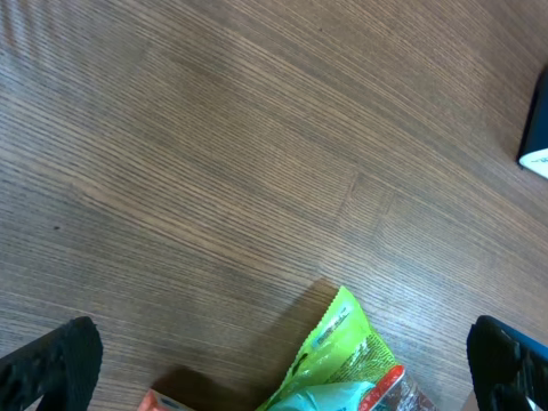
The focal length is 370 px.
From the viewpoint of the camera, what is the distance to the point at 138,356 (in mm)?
225

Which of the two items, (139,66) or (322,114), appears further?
(322,114)

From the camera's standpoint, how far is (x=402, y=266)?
29.5 centimetres

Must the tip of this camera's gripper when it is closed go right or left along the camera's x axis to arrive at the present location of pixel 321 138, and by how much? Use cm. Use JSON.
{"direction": "right", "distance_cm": 3.2}

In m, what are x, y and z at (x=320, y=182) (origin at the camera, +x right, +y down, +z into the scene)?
(0.033, -0.017, 0.265)

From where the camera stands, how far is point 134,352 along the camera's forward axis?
0.22 metres

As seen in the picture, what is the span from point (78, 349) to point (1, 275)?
0.15 m

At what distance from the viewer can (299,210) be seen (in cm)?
26.0

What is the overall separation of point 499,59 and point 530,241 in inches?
6.90

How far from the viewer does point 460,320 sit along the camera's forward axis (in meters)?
0.32

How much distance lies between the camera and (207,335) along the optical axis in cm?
23.9

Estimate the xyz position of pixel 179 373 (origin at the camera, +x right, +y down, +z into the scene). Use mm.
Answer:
(-59, 106, 234)

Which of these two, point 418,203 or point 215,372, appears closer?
point 215,372

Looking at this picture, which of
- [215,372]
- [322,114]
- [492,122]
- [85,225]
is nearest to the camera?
[85,225]

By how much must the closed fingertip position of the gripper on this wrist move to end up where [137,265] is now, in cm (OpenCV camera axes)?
(-8.3, 0.2, 12.7)

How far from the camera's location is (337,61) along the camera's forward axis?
26.6 centimetres

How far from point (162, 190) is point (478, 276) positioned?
0.28 metres

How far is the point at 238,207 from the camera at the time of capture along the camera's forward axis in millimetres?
243

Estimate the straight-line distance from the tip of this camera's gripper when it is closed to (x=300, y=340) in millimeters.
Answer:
181

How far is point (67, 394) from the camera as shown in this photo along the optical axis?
0.08m

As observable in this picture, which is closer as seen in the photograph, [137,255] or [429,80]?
[137,255]

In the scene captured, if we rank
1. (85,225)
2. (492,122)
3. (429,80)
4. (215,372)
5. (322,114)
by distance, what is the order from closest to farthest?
(85,225) → (215,372) → (322,114) → (429,80) → (492,122)

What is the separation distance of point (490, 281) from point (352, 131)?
198 millimetres

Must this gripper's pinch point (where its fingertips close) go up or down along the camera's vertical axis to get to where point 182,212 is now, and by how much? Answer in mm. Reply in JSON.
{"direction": "up", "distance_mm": 29}

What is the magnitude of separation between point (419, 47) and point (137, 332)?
0.29 meters

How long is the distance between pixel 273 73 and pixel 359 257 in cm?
14.7

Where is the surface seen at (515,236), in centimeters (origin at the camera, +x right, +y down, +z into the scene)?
(23.0, 3.0, 34.3)
